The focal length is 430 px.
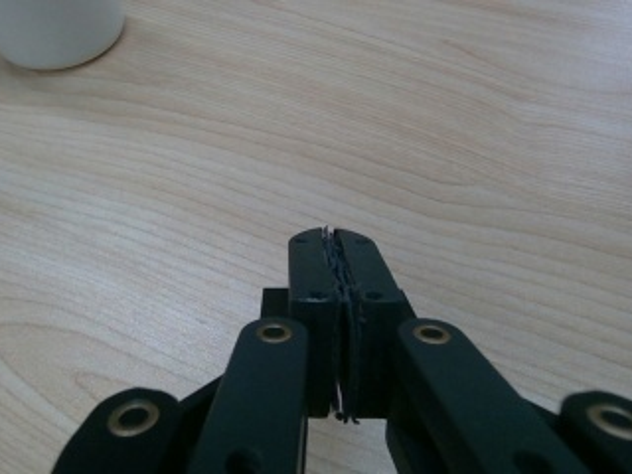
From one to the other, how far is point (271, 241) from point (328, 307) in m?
0.086

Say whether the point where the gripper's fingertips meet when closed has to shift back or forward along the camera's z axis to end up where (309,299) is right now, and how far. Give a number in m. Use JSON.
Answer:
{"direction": "back", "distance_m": 0.033}

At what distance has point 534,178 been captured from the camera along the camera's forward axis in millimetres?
182

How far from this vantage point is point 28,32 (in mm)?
197

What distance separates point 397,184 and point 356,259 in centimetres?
9.4

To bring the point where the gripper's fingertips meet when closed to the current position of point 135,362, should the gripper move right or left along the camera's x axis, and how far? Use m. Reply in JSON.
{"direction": "left", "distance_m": 0.062}

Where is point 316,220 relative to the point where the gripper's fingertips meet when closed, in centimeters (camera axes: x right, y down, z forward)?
(-0.2, -1.5, 5.6)

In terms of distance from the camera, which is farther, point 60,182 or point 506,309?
point 60,182

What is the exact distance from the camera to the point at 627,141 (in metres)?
0.194

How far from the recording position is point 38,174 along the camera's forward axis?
0.585 ft

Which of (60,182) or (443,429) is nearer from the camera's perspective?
(443,429)

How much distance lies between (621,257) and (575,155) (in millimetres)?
51

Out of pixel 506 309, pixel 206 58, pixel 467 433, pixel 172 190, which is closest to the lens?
pixel 467 433

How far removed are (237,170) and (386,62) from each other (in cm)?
10.1

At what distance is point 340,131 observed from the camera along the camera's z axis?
19.5 cm

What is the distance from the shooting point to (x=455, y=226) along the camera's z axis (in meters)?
0.169

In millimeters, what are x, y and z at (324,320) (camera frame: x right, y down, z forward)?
(2, 16, 80)

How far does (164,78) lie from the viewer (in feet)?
0.700

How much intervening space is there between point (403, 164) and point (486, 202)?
36 millimetres

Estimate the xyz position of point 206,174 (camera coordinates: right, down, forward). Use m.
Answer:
(-0.047, -0.026, 0.180)

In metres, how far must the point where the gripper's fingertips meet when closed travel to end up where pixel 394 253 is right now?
0.055

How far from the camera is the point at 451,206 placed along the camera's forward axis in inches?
6.83

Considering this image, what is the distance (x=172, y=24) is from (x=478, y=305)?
0.218 m

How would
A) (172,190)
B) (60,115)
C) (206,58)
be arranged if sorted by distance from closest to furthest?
(172,190)
(60,115)
(206,58)

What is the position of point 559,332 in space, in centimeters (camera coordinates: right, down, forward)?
(8.1, 3.2, 14.6)

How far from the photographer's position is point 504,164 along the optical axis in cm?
18.6

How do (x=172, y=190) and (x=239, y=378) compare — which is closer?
(x=239, y=378)
